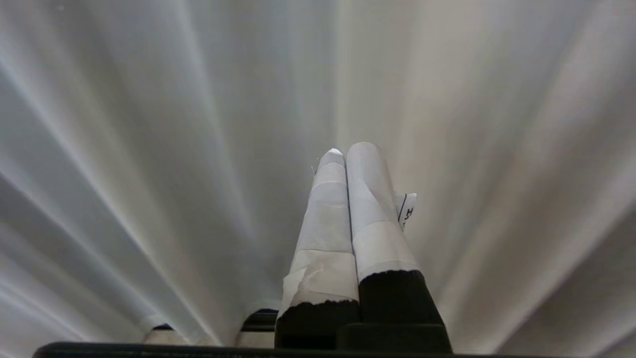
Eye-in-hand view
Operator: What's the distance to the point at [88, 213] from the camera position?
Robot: 19 inches
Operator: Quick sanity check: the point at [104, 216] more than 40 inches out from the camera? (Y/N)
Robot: N
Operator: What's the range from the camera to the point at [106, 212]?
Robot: 19 inches
